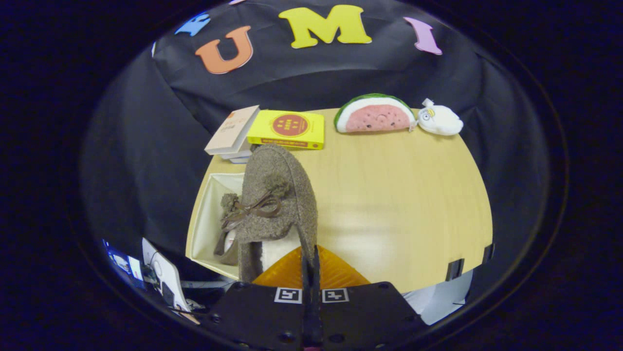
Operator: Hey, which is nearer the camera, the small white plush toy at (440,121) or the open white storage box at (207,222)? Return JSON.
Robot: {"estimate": "open white storage box"}
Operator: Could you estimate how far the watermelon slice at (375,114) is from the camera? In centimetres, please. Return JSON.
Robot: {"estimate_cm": 45.8}
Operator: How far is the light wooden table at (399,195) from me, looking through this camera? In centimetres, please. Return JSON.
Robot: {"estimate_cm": 38.8}
